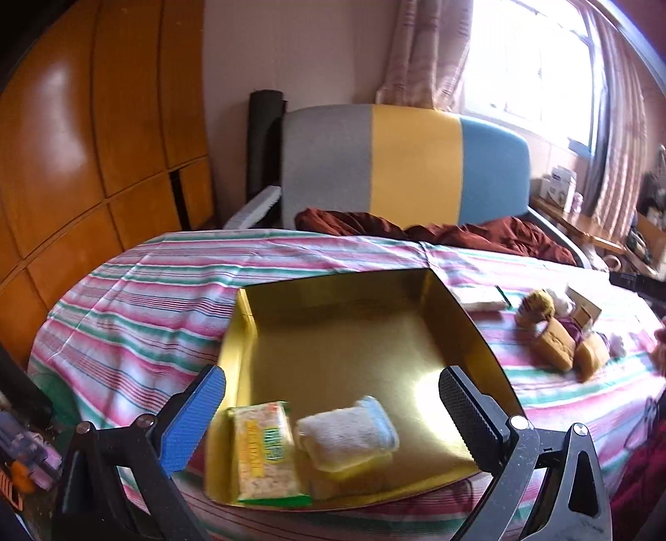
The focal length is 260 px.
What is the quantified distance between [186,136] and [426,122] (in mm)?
1087

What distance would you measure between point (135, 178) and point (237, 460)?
3.275 ft

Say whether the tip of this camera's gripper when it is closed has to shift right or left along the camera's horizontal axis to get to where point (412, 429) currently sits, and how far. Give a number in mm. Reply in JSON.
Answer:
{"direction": "right", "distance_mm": 81}

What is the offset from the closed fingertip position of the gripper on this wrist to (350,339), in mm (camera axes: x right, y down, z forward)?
(24, 26, 188)

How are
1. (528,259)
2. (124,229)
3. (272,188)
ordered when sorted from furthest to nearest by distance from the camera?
(272,188), (124,229), (528,259)

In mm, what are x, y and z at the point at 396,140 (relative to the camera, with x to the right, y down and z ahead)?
(253, -590, 855)

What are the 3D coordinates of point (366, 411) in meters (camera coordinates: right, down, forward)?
(0.029, 0.099, 0.193)

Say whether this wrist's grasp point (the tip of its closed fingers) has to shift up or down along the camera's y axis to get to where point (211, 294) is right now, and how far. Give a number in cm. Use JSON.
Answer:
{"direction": "up", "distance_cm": 2.9}

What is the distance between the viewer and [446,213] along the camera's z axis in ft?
3.089

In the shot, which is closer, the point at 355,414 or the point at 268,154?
the point at 355,414

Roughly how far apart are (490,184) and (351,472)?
3.657 feet

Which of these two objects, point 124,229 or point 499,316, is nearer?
point 499,316

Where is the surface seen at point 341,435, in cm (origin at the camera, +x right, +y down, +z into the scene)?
(0.8, 10.9, 17.2)

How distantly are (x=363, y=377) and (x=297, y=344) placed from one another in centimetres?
9.3

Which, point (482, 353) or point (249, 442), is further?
point (482, 353)

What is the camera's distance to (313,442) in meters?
0.170

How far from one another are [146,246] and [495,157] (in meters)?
1.317

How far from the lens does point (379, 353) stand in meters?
0.300

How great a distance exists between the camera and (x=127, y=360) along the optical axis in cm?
27.0

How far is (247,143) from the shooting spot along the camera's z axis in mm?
997

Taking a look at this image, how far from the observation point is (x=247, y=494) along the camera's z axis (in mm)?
152

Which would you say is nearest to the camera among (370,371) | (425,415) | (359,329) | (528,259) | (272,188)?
(425,415)

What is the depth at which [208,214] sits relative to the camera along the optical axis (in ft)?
3.978

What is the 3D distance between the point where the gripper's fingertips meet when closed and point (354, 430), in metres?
0.088

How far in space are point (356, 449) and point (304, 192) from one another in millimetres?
989

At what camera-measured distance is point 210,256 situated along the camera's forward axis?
506 mm

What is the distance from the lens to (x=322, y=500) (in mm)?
166
